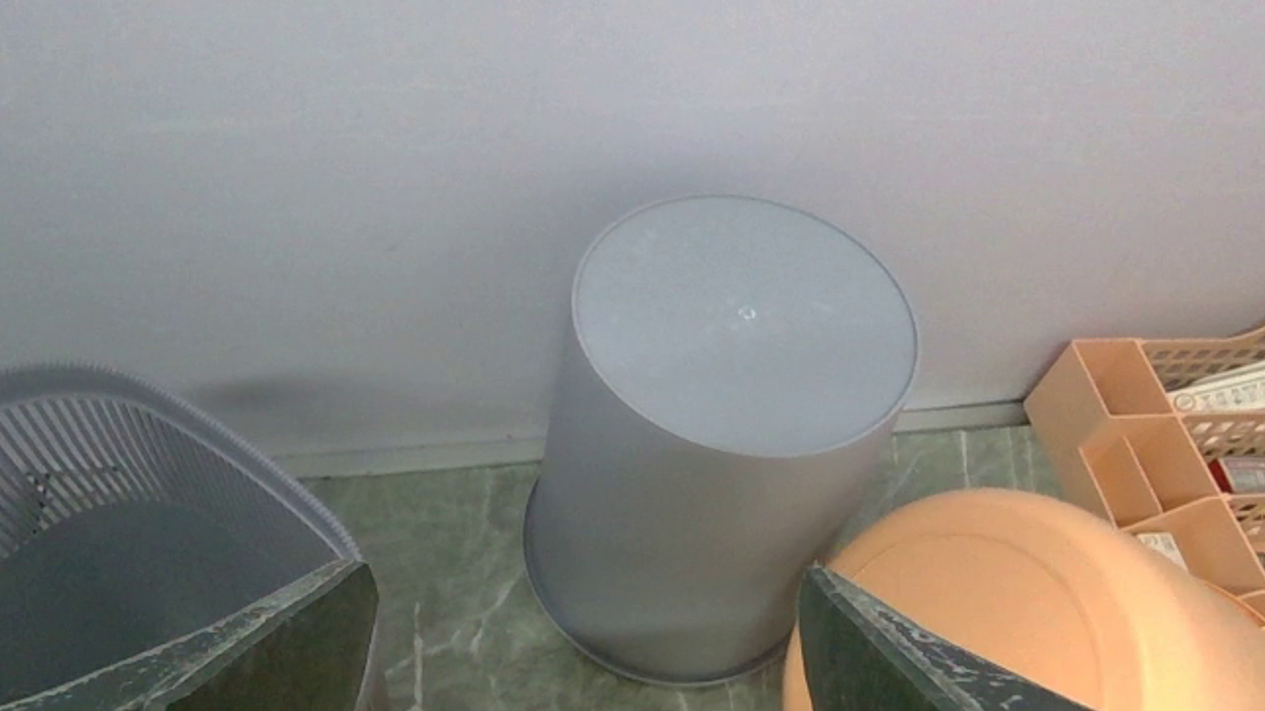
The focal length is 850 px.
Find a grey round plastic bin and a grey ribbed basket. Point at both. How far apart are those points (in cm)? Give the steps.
Grey round plastic bin: at (739, 354), depth ≈ 45.0 cm
Grey ribbed basket: at (46, 521), depth ≈ 43.6 cm
Gap across the image ≈ 37.2 cm
Depth gap = 45.0 − 43.6 = 1.4 cm
Total distance = √(gap across the image² + depth gap²) = √(37.2² + 1.4²) = 37.2 cm
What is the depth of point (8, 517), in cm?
41.7
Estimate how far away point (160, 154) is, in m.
0.466
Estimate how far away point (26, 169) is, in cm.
46.2
